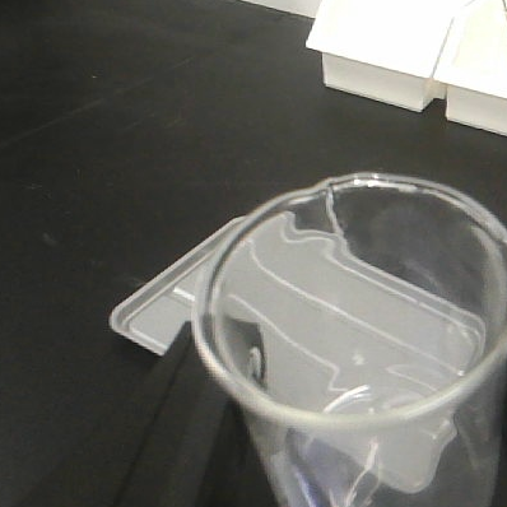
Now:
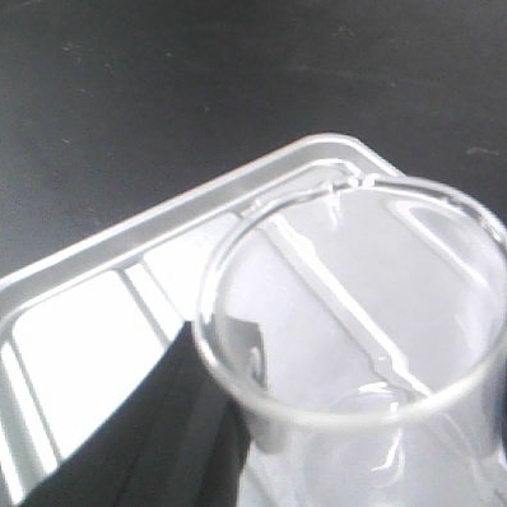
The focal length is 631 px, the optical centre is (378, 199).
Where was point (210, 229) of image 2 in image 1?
[199, 270]
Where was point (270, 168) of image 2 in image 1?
[217, 237]
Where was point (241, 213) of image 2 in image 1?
[209, 261]
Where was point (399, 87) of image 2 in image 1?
[260, 187]
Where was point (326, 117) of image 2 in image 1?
[228, 208]
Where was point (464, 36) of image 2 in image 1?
[283, 154]
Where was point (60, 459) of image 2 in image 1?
hidden
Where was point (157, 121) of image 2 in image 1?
[131, 223]
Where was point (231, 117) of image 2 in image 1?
[174, 215]
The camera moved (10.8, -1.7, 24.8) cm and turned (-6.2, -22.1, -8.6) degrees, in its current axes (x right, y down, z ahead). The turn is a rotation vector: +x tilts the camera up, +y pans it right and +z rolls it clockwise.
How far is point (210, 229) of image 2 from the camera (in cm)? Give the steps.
Same point in image 1: (199, 270)
Lens distortion: small
Corrected for the turn = (199, 270) rotated by (6.2, 22.1, 8.6) degrees = (444, 191)
Disparity in x = 444 - 210 = 234 px
Pixels from centre = 444 - 378 = 66 px
Depth = (focal length · move right - pixels from centre · move ahead) / disparity = (631 · 10.8 - 66 · 24.8) / 234 = (6814.8 - 1636.8) / 234 = 5178 / 234 = 22.1 cm
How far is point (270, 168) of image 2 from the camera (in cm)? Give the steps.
Same point in image 1: (217, 237)
Lens distortion: small
Corrected for the turn = (217, 237) rotated by (6.2, 22.1, 8.6) degrees = (465, 162)
Disparity in x = 465 - 270 = 195 px
Pixels from centre = 465 - 378 = 87 px
Depth = (focal length · move right - pixels from centre · move ahead) / disparity = (631 · 10.8 - 87 · 24.8) / 195 = (6814.8 - 2157.6) / 195 = 4657.2 / 195 = 23.9 cm
